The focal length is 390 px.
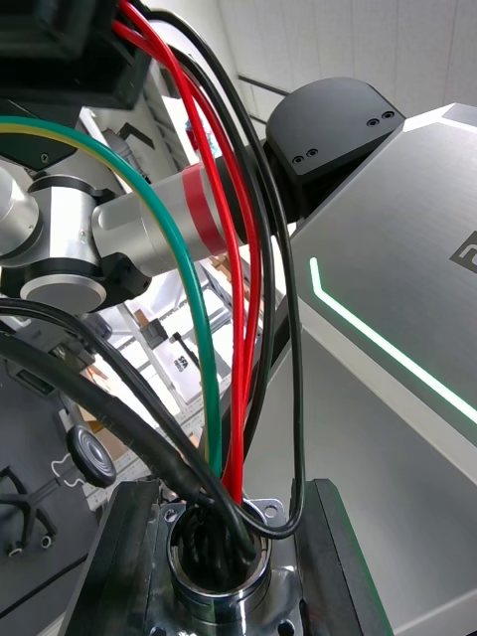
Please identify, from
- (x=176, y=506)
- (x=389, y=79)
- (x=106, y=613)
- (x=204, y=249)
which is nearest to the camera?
(x=106, y=613)

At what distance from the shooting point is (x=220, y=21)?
3.879m

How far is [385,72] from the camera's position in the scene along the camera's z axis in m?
2.535

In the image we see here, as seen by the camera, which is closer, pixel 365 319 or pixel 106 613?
pixel 106 613

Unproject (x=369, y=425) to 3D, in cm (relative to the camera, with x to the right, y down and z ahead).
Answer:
(6.2, 5.1, 18.0)

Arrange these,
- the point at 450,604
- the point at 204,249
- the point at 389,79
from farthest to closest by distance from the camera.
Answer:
the point at 389,79 > the point at 204,249 > the point at 450,604

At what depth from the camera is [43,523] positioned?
6.565 feet

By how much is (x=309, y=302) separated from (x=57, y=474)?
2382mm

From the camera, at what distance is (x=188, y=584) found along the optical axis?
0.258 feet

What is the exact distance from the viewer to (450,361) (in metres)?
0.158

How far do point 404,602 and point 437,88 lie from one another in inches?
109.63

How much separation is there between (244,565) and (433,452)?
0.108 m

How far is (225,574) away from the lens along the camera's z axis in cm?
8.1

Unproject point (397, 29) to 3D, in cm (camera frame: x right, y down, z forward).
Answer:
(96.0, -169.8, 227.4)

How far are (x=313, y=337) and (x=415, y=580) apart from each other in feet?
0.383

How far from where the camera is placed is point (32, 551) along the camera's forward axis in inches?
75.42

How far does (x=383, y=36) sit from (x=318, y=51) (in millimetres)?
714

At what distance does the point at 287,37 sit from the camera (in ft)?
10.492

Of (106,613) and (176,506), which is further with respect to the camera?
(176,506)

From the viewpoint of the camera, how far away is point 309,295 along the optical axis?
0.216 m

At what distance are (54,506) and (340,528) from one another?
2.610 m

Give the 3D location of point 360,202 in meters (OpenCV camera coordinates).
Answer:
(0.071, -0.065, 0.221)

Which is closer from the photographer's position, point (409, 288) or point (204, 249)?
point (409, 288)
